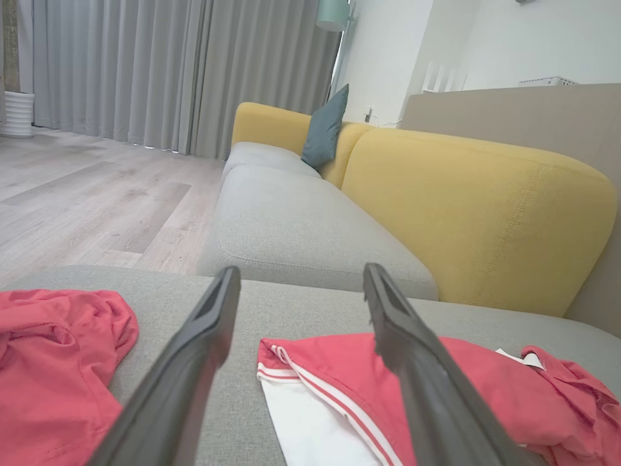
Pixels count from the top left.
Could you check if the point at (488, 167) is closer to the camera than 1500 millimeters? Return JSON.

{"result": true}

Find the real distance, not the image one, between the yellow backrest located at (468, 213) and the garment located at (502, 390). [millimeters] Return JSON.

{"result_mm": 582}

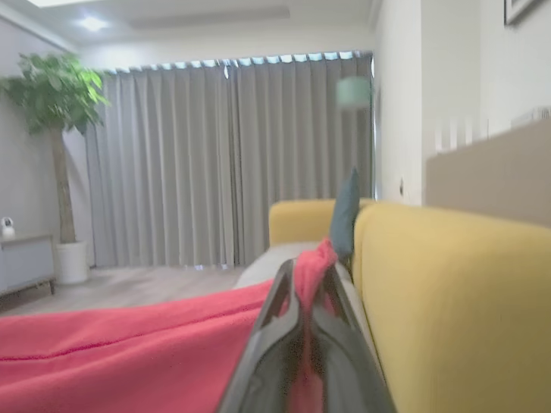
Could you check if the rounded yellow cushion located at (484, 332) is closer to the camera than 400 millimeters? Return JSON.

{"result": false}

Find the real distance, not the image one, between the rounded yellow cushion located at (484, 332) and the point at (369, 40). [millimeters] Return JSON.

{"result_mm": 3674}

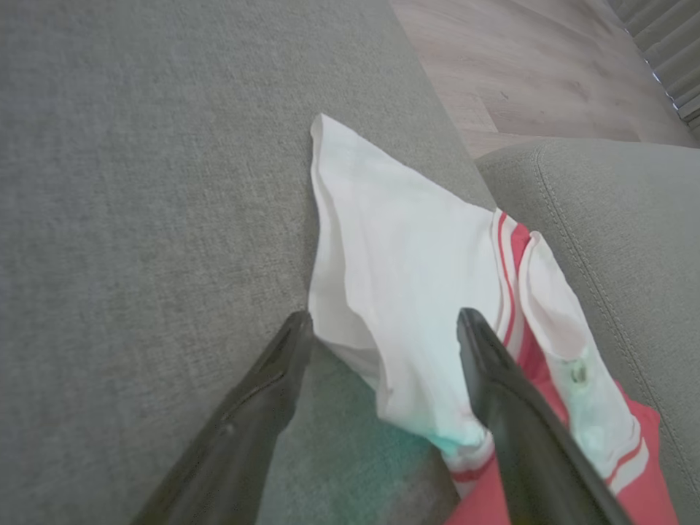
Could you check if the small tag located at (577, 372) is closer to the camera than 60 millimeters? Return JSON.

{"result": false}

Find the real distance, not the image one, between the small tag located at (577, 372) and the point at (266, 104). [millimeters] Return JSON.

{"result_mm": 159}

